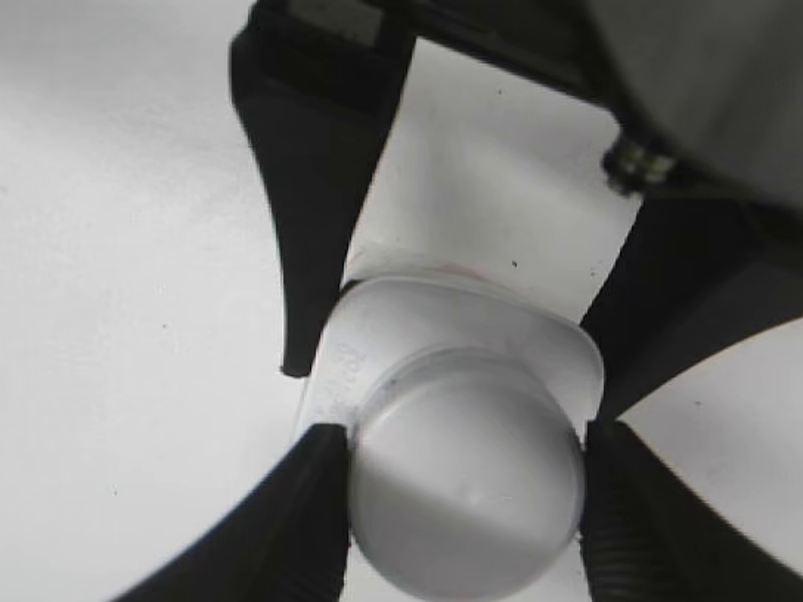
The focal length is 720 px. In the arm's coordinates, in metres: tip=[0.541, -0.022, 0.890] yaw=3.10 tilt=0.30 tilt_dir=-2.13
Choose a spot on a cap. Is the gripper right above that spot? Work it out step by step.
Cap: pixel (465, 487)
Spot straight below the gripper: (468, 478)
Error right in the picture ≈ -0.001 m
Error up in the picture ≈ 0.000 m
Picture right, in the arm's axes = (cos(yaw), sin(yaw)) = (cos(3.10), sin(3.10)) = (-0.999, 0.042)
Picture up, in the arm's axes = (-sin(yaw), cos(yaw)) = (-0.042, -0.999)
Move = error right × picture right + error up × picture up = -0.001 × (-0.999, 0.042) + 0.000 × (-0.042, -0.999) = (0.001, 0.000) m
Target = tip + move = (0.541, -0.022) + (0.001, 0.000) = (0.542, -0.022) m
Length of the move = √(0.001² + 0.000²) = 0.001 m
Lined up (within 0.02 m)? 0.001 < 0.02, so yes
